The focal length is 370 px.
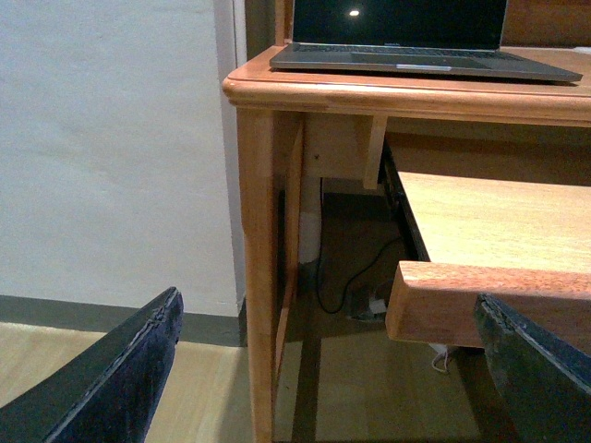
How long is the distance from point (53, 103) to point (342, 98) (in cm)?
58.5

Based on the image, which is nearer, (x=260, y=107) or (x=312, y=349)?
(x=260, y=107)

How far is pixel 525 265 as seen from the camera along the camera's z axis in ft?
0.79

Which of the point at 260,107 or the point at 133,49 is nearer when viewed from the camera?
the point at 260,107

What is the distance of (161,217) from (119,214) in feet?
0.29

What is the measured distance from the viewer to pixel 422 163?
0.38 meters

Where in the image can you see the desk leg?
(257, 278)

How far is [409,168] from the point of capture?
36.3cm

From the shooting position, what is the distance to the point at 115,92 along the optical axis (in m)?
0.63

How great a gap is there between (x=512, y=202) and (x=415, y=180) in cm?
8.4

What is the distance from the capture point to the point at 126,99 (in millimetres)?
636

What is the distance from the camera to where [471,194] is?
325mm

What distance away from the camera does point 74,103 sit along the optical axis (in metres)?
0.65

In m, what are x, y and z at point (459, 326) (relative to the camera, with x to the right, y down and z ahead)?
(0.093, 0.056, 0.207)

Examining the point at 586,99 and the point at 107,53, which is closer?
the point at 586,99

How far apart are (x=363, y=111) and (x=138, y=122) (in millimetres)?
481

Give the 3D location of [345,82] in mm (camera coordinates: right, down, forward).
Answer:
(45, -128, 326)

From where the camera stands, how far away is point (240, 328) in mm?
917
